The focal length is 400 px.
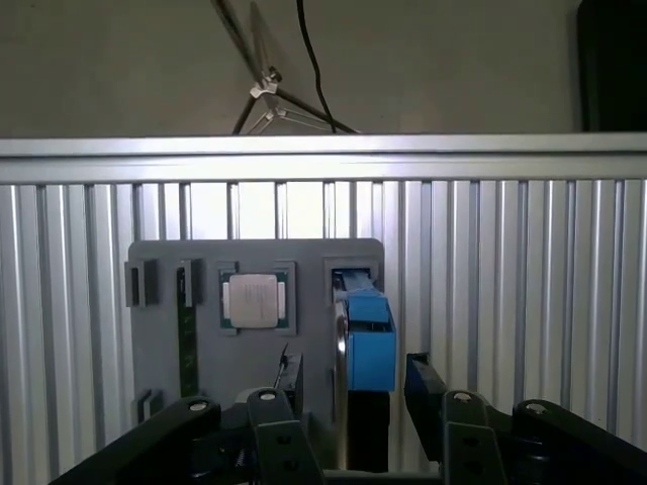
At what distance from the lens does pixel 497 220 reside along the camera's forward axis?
0.33 metres

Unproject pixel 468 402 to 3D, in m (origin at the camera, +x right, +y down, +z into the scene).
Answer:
(0.040, 0.043, 0.110)

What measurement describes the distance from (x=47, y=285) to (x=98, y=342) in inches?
2.49

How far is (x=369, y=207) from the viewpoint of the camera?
1.077ft

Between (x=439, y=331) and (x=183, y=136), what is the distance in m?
0.26

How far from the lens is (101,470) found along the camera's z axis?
8.0 cm

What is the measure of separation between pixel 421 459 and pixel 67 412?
29.8cm

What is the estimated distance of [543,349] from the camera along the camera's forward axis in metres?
0.33

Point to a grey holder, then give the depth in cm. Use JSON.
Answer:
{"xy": [163, 338], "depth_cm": 32.1}

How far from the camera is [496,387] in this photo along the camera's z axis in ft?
1.09

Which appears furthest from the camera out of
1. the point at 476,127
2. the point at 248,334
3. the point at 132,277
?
the point at 476,127

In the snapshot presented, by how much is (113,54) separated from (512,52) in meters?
1.13

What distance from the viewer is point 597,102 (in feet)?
3.44

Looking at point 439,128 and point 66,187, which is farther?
point 439,128

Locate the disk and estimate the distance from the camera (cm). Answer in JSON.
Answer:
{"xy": [371, 338], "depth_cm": 17.4}

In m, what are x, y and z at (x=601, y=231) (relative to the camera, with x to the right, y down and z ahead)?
(0.233, -0.014, 0.332)

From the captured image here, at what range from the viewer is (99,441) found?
0.33 m

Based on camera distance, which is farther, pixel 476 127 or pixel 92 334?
pixel 476 127

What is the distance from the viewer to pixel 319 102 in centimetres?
111.4
